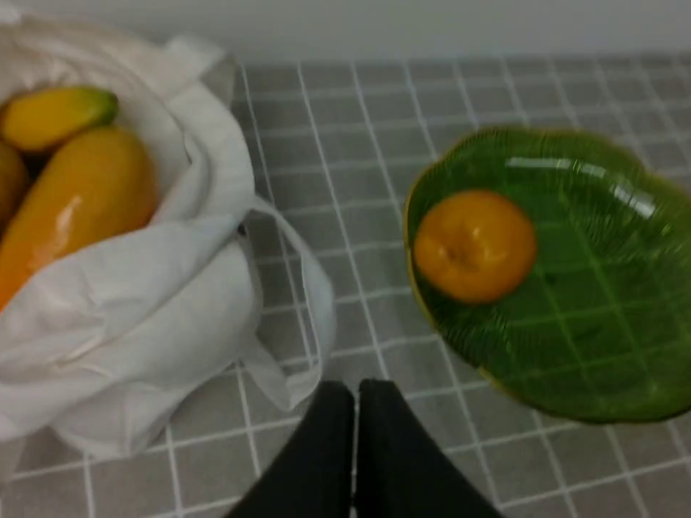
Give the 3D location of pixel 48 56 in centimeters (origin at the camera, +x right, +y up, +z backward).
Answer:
(-15.8, 10.8, -34.9)

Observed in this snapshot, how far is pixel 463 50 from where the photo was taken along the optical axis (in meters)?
0.601

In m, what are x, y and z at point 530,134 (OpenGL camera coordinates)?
(0.148, 0.100, -0.521)

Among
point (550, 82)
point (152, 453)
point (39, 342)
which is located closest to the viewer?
point (39, 342)

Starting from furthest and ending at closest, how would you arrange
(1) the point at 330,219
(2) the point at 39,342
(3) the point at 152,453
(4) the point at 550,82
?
(4) the point at 550,82, (1) the point at 330,219, (3) the point at 152,453, (2) the point at 39,342

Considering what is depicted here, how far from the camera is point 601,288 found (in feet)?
1.632

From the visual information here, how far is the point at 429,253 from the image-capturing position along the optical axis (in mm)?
434

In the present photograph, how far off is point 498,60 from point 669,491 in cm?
38.9

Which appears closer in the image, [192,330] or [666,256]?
[192,330]

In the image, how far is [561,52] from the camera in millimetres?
633

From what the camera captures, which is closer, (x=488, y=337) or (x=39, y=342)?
(x=39, y=342)

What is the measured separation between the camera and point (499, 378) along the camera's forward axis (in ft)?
1.444

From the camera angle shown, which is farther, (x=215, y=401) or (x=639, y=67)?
(x=639, y=67)

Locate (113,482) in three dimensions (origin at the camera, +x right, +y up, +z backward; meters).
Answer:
(-0.131, -0.126, -0.366)

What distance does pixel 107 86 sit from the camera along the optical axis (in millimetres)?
365

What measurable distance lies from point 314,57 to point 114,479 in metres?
0.374

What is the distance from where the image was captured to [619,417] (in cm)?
41.2

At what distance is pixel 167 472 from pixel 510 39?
1.554 feet

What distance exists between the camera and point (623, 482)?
1.410 feet

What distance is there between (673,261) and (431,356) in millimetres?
217

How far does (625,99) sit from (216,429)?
48.2 cm

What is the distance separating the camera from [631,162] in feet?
1.733

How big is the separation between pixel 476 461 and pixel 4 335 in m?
0.282
